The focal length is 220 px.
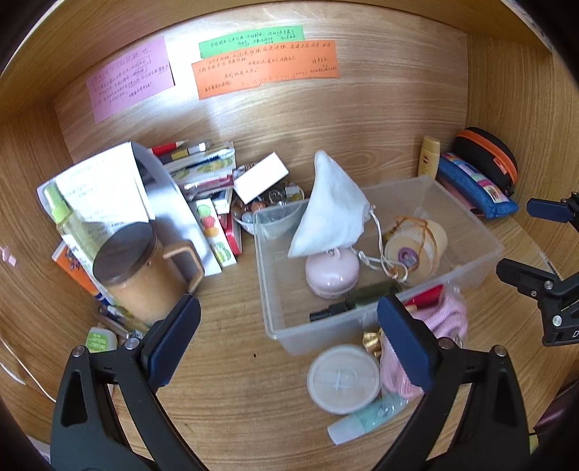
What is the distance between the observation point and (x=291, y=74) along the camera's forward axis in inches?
10.20

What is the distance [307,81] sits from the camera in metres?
0.270

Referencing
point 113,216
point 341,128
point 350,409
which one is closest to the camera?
point 350,409

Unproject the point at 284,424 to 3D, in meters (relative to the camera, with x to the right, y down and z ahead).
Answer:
(-0.004, 0.174, 0.148)

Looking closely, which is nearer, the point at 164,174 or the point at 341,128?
the point at 164,174

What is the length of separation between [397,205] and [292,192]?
0.156m

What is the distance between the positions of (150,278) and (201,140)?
0.214 metres

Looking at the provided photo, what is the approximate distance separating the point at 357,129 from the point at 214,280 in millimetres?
328

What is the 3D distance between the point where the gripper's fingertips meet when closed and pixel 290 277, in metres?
0.151

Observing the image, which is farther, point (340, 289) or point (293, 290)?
point (293, 290)

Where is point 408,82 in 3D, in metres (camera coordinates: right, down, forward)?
(0.210, -0.269, 0.282)

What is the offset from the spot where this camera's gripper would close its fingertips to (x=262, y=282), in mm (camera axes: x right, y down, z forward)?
(-24, 7, 59)

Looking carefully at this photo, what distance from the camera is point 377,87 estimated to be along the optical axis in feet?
0.942

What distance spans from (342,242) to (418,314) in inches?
4.03

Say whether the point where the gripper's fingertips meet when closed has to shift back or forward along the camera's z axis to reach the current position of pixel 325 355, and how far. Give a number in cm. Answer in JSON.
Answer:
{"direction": "forward", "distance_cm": 4.2}

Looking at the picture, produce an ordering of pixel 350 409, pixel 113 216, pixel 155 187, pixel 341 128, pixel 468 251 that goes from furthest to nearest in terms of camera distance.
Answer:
pixel 341 128
pixel 468 251
pixel 155 187
pixel 113 216
pixel 350 409

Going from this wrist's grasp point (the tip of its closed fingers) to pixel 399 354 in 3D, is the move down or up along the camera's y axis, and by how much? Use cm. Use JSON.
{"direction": "down", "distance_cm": 1.8}

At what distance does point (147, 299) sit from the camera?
0.192 meters

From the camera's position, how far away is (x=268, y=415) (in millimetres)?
157

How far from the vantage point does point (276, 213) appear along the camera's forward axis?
10.83 inches

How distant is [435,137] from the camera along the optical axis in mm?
359

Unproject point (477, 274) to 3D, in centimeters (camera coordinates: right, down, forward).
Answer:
(20.9, 4.5, 17.9)

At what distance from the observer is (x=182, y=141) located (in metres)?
0.268

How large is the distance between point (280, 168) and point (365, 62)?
0.746ft

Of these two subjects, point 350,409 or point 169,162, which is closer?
point 350,409

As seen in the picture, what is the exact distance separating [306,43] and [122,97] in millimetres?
280

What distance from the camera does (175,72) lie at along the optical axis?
0.714ft
